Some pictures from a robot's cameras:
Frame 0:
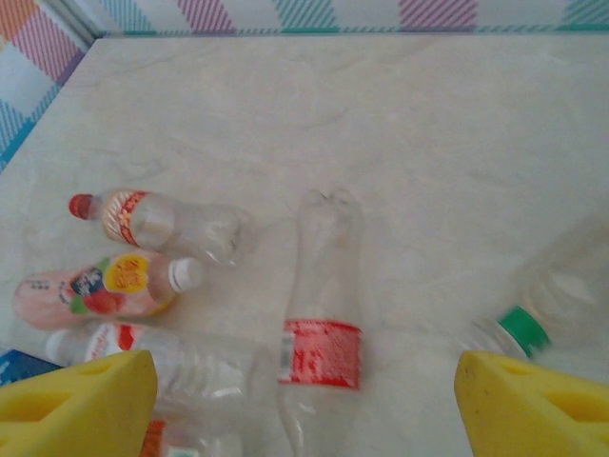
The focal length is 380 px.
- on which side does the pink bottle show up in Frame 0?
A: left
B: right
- A
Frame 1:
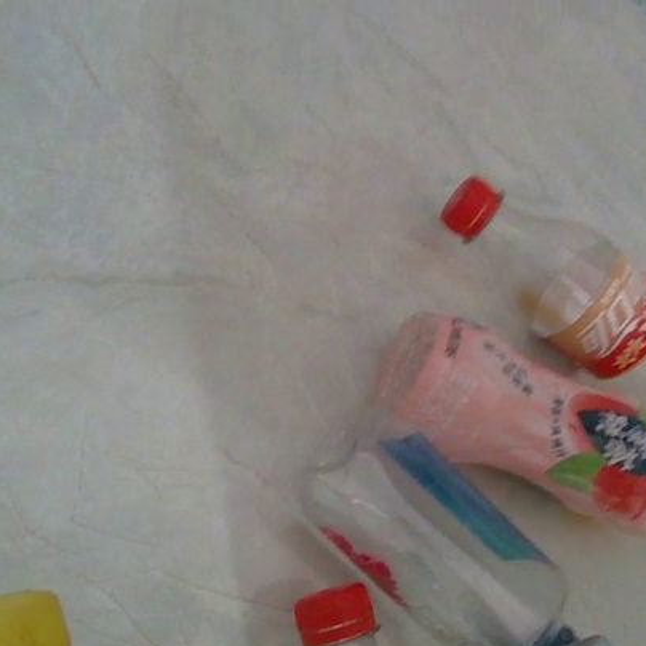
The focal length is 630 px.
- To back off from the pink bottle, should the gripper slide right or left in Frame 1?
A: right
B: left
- B
